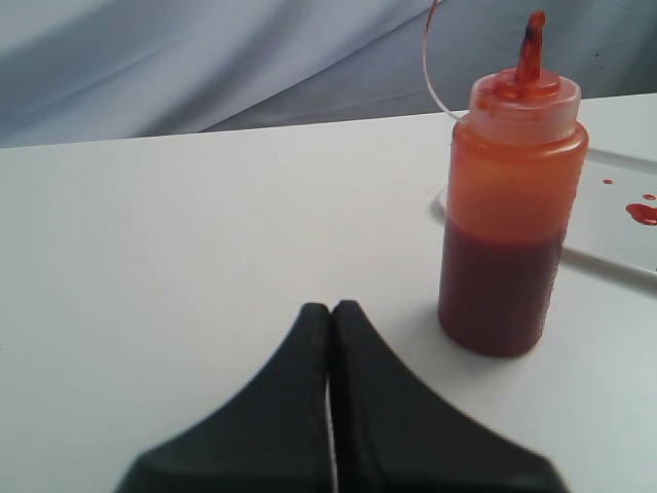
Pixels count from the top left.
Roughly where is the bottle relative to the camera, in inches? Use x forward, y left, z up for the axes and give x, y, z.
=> (10.9, -4.0, 0.6)
